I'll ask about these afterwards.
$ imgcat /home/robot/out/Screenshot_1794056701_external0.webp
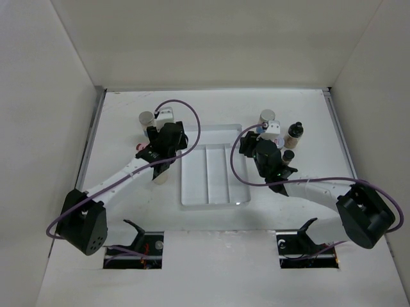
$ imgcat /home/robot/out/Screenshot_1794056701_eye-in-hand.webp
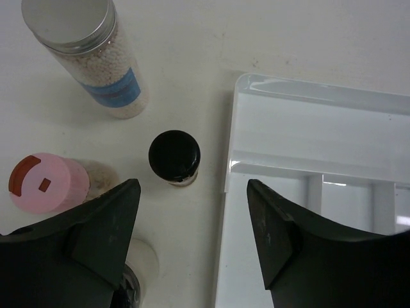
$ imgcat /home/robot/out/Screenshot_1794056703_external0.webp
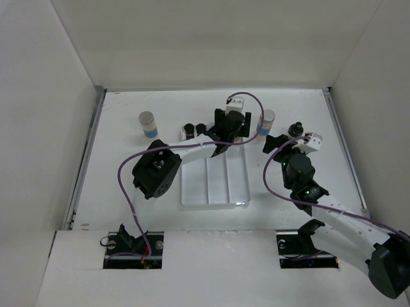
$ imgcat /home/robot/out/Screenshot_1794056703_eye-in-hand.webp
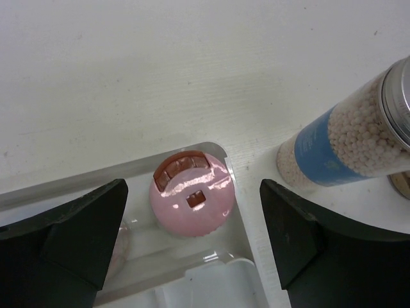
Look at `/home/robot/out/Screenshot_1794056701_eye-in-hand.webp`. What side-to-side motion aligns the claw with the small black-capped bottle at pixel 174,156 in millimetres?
left by 15 millimetres
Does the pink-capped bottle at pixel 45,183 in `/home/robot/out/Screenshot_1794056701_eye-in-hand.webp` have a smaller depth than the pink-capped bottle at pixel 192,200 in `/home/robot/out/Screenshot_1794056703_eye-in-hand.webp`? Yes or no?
no
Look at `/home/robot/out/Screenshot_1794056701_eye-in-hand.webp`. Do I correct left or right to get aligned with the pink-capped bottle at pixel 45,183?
left
